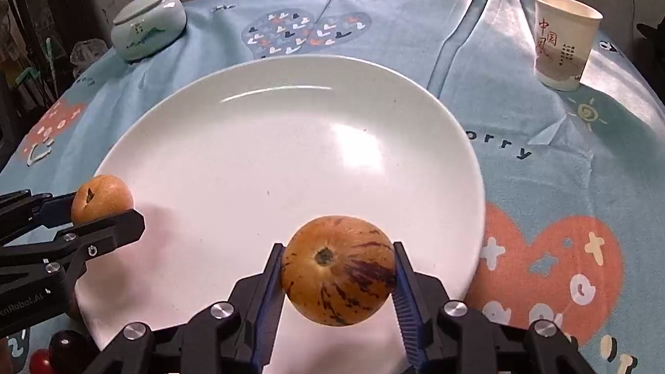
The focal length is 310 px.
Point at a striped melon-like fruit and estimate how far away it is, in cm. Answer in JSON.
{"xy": [337, 261], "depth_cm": 9.6}
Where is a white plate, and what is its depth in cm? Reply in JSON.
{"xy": [267, 145], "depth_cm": 21.8}
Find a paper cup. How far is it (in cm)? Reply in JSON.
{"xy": [565, 27], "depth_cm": 19.1}
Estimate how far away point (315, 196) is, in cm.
18.5
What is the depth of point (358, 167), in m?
0.195
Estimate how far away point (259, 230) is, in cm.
17.4
